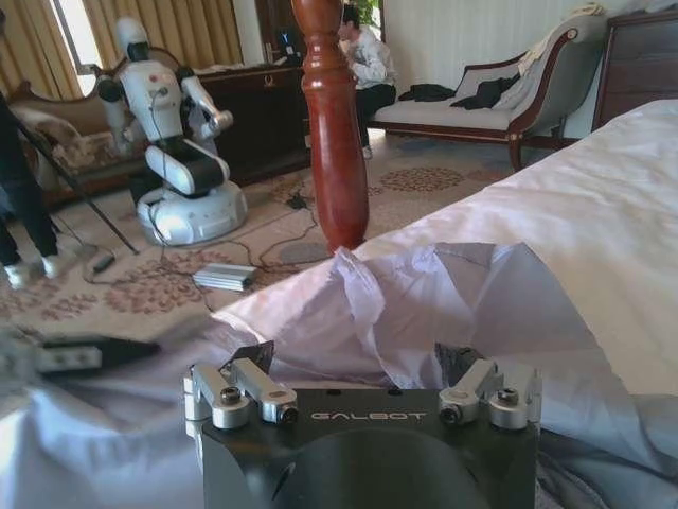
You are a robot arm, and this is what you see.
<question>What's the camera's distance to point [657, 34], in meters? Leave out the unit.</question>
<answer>2.26</answer>
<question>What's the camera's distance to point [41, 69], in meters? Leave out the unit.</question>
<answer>3.50</answer>
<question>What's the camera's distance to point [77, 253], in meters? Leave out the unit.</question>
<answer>2.25</answer>
